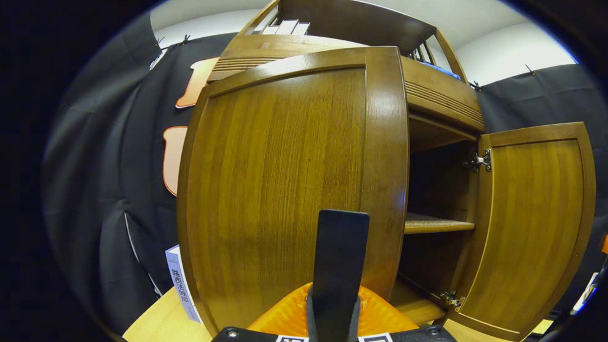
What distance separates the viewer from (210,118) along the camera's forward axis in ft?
0.729

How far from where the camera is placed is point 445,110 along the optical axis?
0.921 feet

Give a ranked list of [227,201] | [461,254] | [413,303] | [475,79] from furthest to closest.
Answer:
[475,79] → [413,303] → [461,254] → [227,201]

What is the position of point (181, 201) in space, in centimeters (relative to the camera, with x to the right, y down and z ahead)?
(-16.9, 4.0, 22.6)

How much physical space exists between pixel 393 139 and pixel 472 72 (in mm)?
2357

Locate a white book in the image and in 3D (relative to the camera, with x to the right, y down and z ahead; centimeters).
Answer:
(181, 280), at (-30.2, 26.9, 32.1)

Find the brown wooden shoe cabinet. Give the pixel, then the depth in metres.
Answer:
(430, 90), 0.287 metres

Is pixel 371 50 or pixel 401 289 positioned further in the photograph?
pixel 401 289

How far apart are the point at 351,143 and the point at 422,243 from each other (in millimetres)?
507

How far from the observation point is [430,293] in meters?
0.353

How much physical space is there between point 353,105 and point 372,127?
0.095ft

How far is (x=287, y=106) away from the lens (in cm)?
17.8

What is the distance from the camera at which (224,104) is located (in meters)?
0.216

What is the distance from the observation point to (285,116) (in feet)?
0.583

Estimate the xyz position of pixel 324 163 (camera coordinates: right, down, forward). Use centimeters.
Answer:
(1.6, -0.7, 15.7)

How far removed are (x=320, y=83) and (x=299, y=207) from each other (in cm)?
13.0

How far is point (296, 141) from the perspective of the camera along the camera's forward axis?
169 mm

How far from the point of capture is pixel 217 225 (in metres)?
0.189

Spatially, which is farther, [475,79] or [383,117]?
[475,79]
